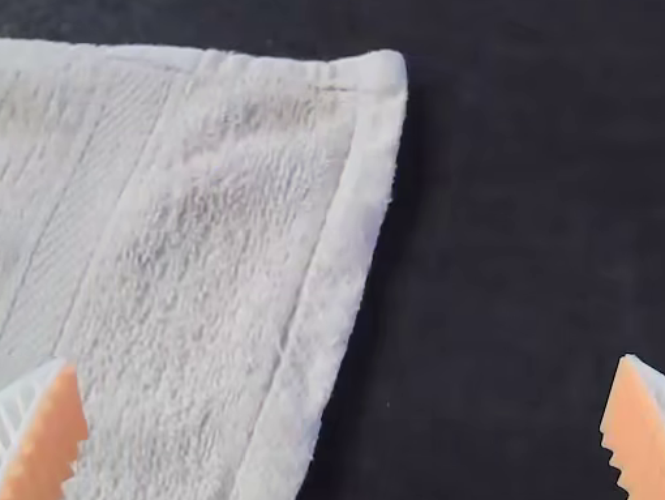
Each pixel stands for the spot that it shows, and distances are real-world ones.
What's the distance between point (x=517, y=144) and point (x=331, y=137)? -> about 2.0 inches
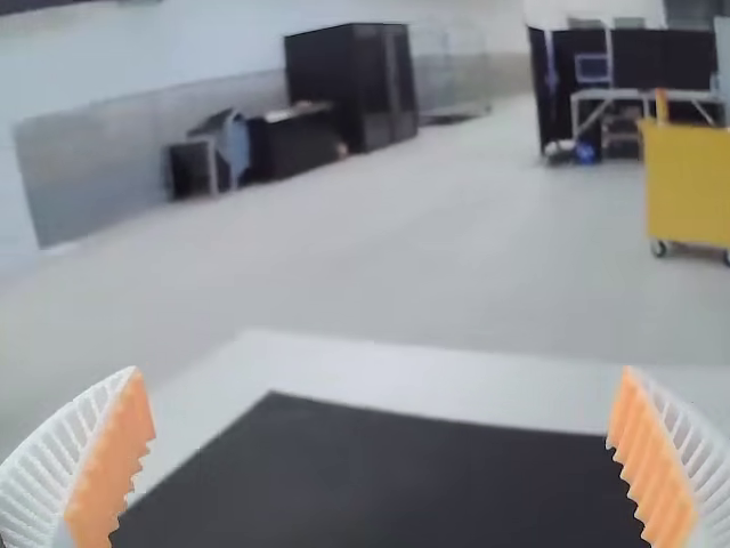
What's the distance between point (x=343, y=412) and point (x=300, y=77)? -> about 229.1 inches
